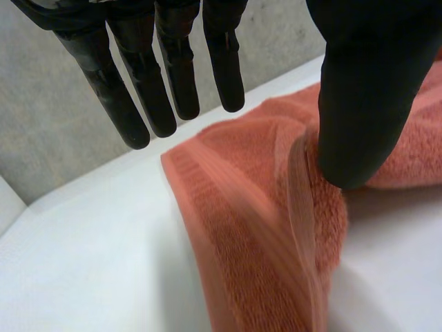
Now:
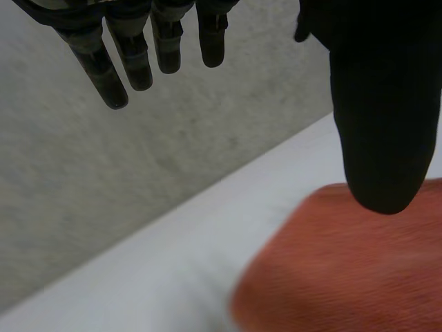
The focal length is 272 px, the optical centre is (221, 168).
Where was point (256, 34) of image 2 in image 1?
out of view
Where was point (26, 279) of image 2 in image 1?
[92, 157]
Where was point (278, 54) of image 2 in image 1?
out of view
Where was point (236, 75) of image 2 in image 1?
out of view
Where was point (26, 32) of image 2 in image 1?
out of view
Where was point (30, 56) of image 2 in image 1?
out of view
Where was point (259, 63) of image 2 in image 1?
out of view
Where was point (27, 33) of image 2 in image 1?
out of view
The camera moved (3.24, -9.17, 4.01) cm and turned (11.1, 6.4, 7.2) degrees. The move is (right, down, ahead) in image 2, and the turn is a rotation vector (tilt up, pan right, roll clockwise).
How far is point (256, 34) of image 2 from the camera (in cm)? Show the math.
In image 1: out of view, so can't triangulate
Depth by eye: about 73.0 cm
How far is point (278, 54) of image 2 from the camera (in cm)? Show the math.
In image 1: out of view, so can't triangulate
Depth by eye: about 76.2 cm
